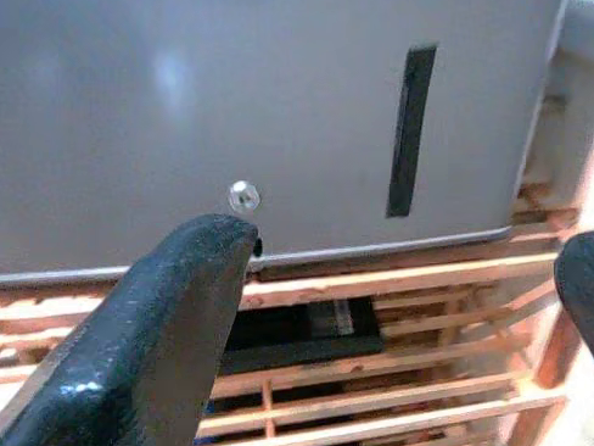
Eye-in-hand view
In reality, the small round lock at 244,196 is 0.019 metres wide.
